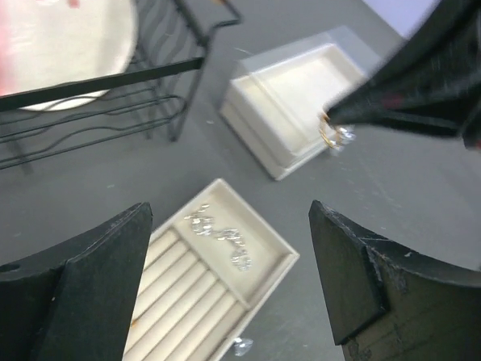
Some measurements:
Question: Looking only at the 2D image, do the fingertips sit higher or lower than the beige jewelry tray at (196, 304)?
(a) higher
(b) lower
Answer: a

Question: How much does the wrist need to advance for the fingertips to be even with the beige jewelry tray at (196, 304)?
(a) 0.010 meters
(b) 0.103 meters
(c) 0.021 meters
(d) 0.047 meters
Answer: c

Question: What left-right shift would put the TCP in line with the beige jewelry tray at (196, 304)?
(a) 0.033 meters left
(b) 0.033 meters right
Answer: a

